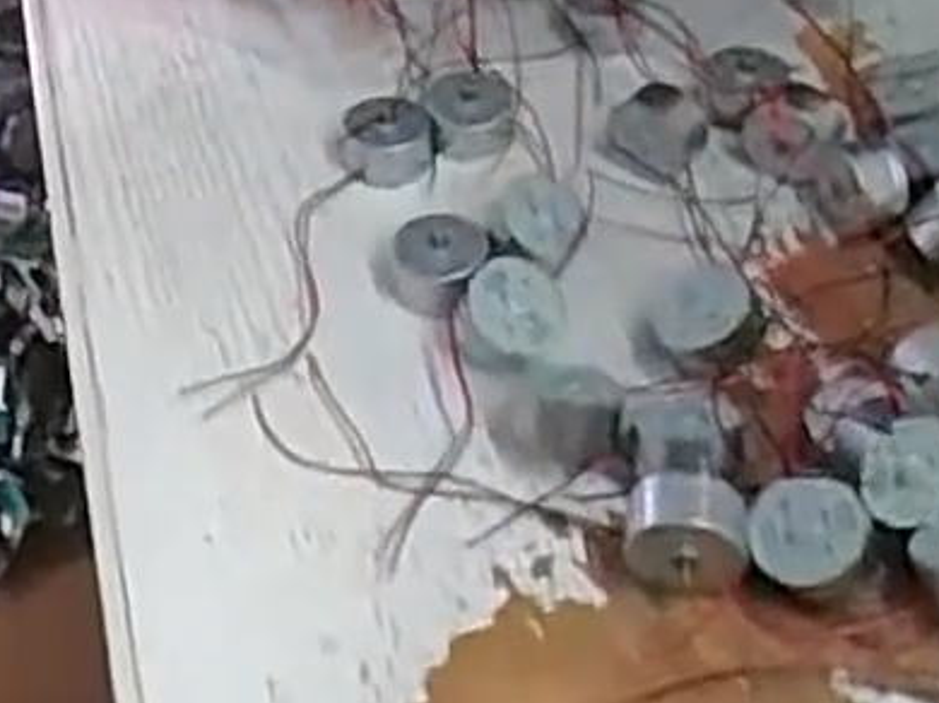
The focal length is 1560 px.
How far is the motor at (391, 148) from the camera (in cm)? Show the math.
Opposite edges: (332, 143), (436, 143)
True size ≈ 2.8 cm
Apparent size = 436 − 332 = 104 px
Distance = focal length × true size ÷ apparent size = 1560 × 2.8 ÷ 104 = 42.0 cm
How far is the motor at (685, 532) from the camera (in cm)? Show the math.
Opposite edges: (622, 532), (747, 532)
True size ≈ 2.5 cm
Apparent size = 747 − 622 = 125 px
Distance = focal length × true size ÷ apparent size = 1560 × 2.5 ÷ 125 = 31.2 cm
